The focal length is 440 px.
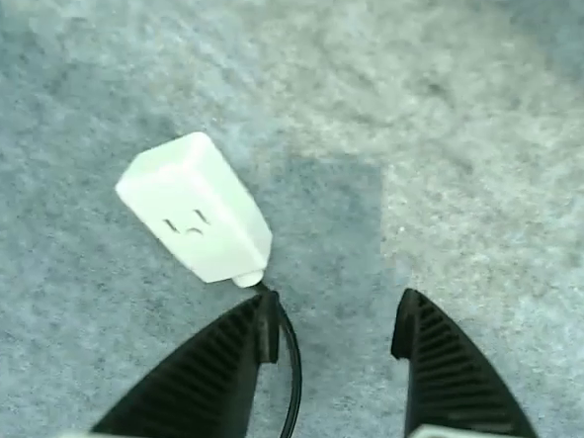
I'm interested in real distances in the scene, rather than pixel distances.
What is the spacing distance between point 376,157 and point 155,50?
7.7 centimetres

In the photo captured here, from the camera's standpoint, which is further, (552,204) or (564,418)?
(564,418)

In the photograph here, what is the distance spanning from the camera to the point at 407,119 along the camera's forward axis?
0.140m

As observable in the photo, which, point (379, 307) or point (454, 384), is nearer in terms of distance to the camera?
point (454, 384)

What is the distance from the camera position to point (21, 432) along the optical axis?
0.251m

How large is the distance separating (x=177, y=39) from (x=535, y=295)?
0.510ft

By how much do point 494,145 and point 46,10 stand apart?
143 millimetres

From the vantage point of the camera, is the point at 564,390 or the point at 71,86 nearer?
the point at 71,86

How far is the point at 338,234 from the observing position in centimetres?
16.4

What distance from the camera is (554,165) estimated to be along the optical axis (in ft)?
0.464

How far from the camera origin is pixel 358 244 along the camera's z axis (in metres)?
0.165

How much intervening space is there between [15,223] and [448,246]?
0.165 m

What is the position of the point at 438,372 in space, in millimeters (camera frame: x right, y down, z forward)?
(31, 32, 92)

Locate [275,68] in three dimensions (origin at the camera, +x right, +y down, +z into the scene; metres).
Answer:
(-0.005, -0.046, 0.137)

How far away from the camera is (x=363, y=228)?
161 millimetres

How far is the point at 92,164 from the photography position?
16.1 centimetres

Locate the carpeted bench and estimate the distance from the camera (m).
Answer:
(479,133), 0.139 m

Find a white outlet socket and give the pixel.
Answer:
[195, 223]

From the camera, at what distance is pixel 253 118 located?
146 mm
